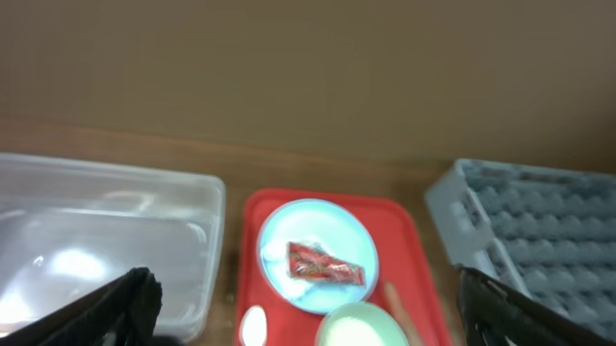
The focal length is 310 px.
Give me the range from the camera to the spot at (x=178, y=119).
Depth: 53.3cm.
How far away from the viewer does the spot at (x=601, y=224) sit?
Its depth is about 60.4cm.
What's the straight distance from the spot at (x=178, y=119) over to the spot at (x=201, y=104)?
Roughly 5.4cm in a straight line.
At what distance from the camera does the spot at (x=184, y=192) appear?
42.5cm, roughly.
